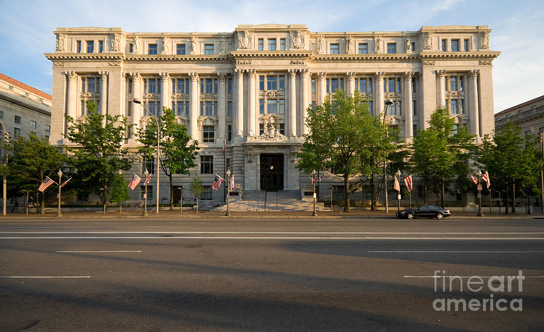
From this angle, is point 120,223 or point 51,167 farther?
point 51,167

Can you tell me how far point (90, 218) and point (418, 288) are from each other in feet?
93.2

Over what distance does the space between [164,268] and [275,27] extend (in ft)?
147

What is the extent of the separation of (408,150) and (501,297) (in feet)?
128

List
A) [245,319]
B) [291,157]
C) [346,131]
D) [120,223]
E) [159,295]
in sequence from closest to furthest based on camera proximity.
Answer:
1. [245,319]
2. [159,295]
3. [120,223]
4. [346,131]
5. [291,157]

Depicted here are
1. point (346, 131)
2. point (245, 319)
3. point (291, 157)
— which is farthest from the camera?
point (291, 157)

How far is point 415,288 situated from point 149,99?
49.9 m

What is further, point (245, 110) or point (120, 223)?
point (245, 110)

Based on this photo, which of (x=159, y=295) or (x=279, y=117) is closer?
(x=159, y=295)

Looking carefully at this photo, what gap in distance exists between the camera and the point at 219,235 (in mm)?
14562

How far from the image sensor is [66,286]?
7047 millimetres

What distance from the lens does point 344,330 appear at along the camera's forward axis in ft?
16.0

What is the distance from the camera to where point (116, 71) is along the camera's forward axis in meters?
47.2

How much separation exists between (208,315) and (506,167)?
1522 inches

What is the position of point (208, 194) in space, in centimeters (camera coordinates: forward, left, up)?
(4594, 970, -432)

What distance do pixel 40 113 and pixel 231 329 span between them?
252 ft

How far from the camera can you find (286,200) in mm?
38719

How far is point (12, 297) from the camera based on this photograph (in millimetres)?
6391

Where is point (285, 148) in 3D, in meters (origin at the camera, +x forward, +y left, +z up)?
(44.28, -2.01, 2.55)

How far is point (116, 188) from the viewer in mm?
33344

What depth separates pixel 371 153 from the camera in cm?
3070

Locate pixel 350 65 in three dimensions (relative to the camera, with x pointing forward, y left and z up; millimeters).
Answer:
(47844, -12614, 16094)

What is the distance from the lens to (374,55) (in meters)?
46.9
